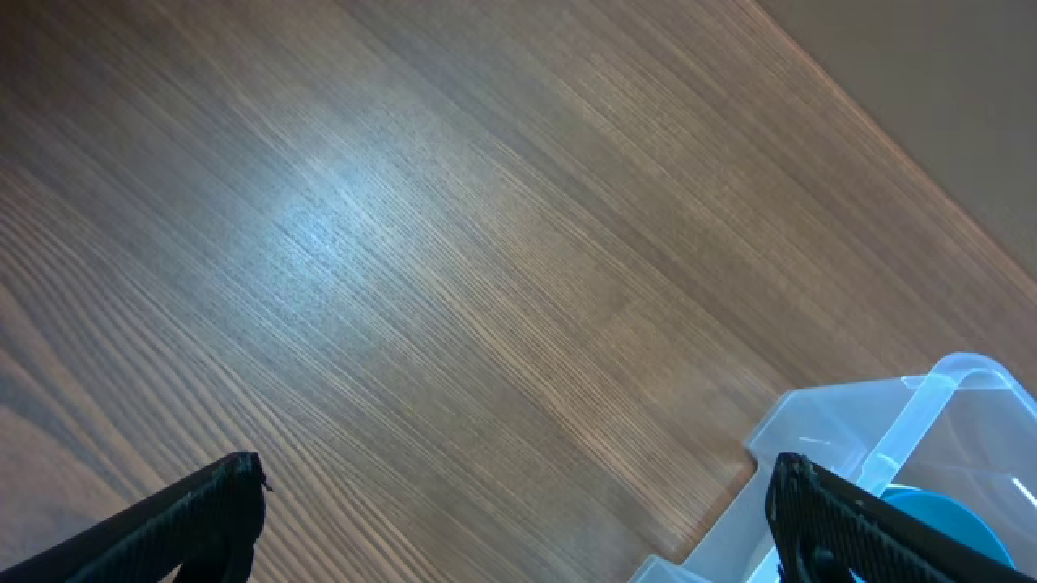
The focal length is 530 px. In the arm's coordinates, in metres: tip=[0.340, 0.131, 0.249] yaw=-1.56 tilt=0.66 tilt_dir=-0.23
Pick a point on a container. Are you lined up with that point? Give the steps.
Container: at (909, 436)
Spot straight below the gripper: (445, 413)
Error right in the picture: about 0.220 m
Error up in the picture: about -0.006 m
Picture right, in the arm's axes = (cos(yaw), sin(yaw)) = (cos(-1.56), sin(-1.56)) = (0.011, -1.000)
Picture up, in the arm's axes = (-sin(yaw), cos(yaw)) = (1.000, 0.011)
Move = error right * picture right + error up * picture up = 0.220 * (0.011, -1.000) + (-0.006) * (1.000, 0.011) = (-0.004, -0.220) m
New position = tip + move = (0.340, 0.131) + (-0.004, -0.220) = (0.336, -0.089) m
Length of the move = sqrt((-0.004)^2 + (-0.220)^2) = 0.220 m
Lined up (within 0.02 m)? 0.220 >= 0.02, so no
